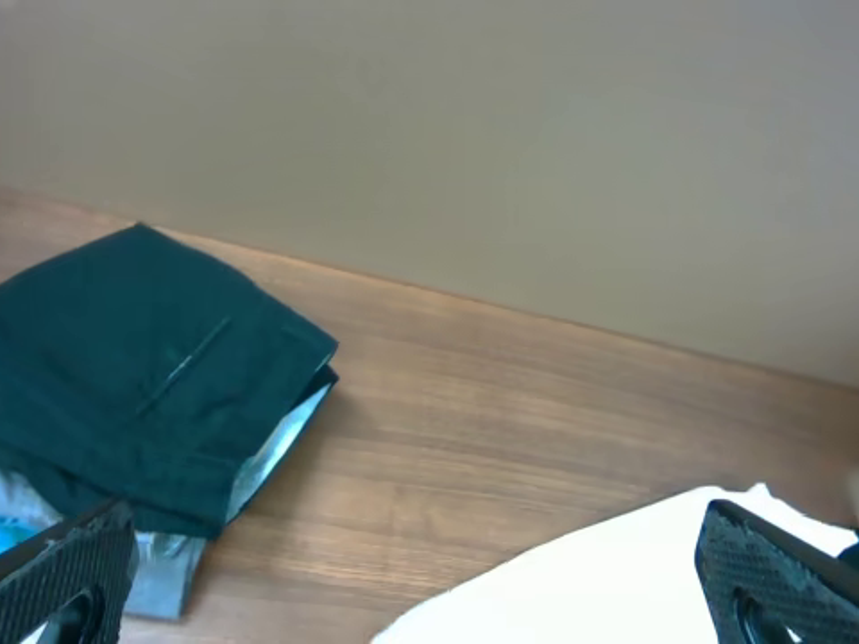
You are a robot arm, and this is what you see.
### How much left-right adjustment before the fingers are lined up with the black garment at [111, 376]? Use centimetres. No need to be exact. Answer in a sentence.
Relative to the jaws, the side-to-side position of the black garment at [111, 376] is 25 centimetres to the left.

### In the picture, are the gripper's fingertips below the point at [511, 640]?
No.

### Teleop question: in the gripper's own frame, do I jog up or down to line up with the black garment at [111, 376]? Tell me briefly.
You'd move down.

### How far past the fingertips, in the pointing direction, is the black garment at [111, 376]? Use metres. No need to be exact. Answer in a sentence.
The remaining forward travel before the fingers are even with the black garment at [111, 376] is 0.32 metres.

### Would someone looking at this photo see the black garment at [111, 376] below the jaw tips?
No.

